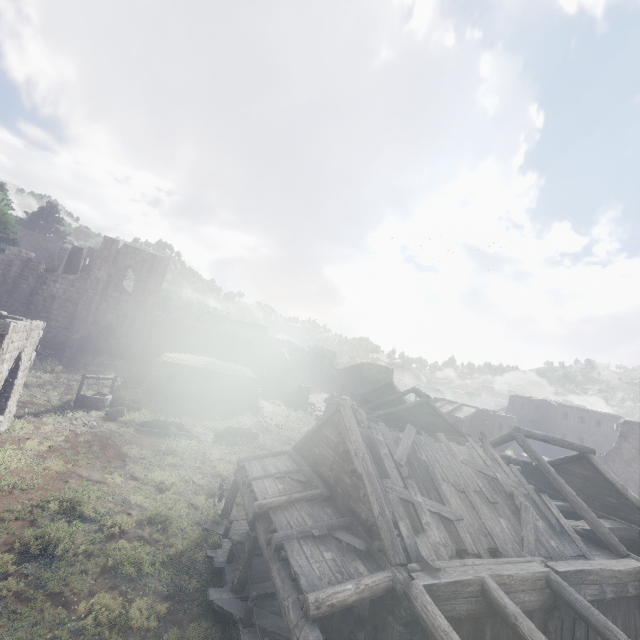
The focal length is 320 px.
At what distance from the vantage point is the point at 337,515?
398 inches

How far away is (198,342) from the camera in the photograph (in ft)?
113

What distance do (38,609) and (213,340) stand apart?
28.4 m

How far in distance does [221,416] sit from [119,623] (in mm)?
17269

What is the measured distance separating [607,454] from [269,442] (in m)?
32.3

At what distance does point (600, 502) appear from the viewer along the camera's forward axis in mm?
15352

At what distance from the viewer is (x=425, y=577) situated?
752 cm

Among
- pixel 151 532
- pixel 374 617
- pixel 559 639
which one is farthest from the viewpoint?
pixel 151 532

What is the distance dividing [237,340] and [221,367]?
8.28 m

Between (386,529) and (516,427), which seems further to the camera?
(516,427)

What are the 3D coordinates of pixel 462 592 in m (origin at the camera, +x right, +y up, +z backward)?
(3.41, -6.52, -7.65)

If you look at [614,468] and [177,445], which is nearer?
[177,445]

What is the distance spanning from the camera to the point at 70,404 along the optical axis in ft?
65.5

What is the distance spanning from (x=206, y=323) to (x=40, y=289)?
44636 mm

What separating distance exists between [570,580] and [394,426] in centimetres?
1574

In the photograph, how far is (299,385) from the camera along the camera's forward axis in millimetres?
41594

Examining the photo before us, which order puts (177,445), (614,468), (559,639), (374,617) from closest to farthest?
(374,617) < (559,639) < (177,445) < (614,468)

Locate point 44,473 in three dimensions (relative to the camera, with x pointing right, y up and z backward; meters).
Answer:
(-11.56, -6.44, -13.43)

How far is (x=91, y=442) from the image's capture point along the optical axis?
17.2 meters

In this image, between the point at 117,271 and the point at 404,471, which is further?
the point at 117,271

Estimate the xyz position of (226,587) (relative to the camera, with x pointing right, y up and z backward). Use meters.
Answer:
(-2.98, -8.53, -10.20)

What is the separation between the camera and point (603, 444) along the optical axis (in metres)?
42.2

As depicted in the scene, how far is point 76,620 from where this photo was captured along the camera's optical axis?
26.5 ft
